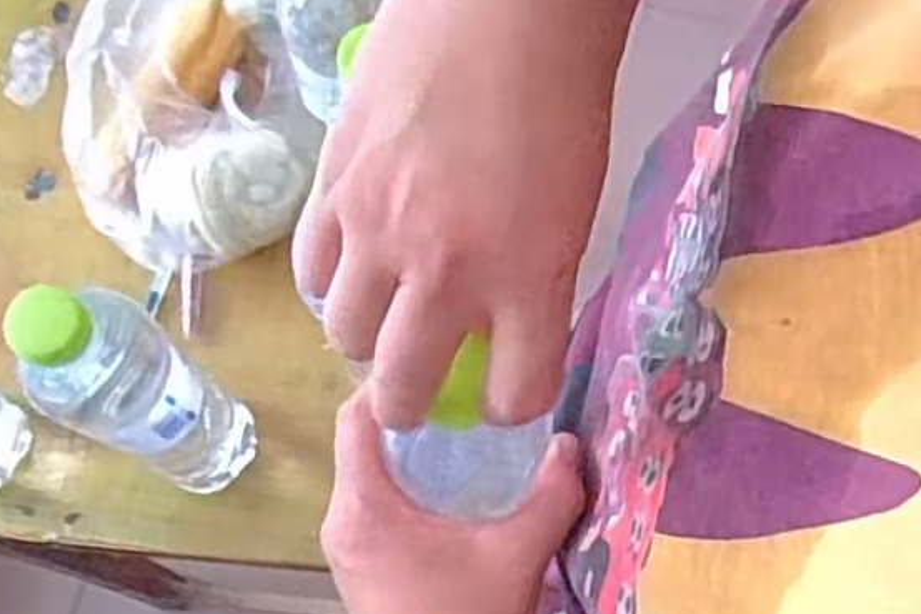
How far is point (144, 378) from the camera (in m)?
0.499
